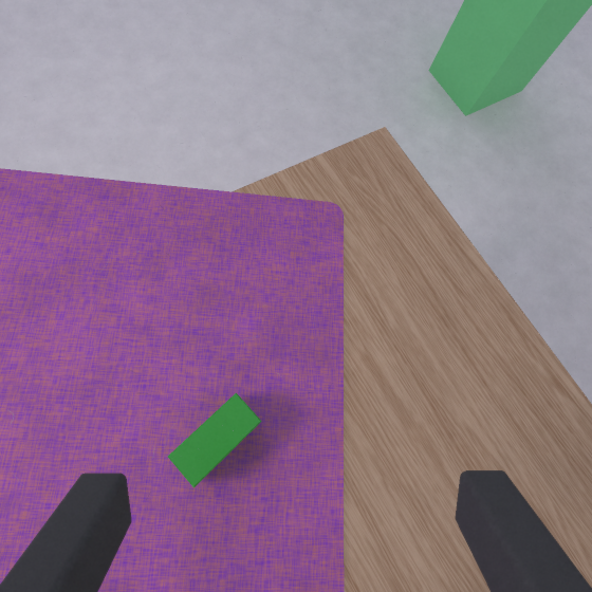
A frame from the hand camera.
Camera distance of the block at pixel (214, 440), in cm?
31.7 cm
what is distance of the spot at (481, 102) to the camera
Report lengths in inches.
56.4 in
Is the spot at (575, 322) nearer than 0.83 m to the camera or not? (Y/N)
N
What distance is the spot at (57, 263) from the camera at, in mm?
393 mm
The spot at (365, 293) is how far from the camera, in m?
0.425 m
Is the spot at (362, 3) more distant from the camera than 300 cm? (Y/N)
N
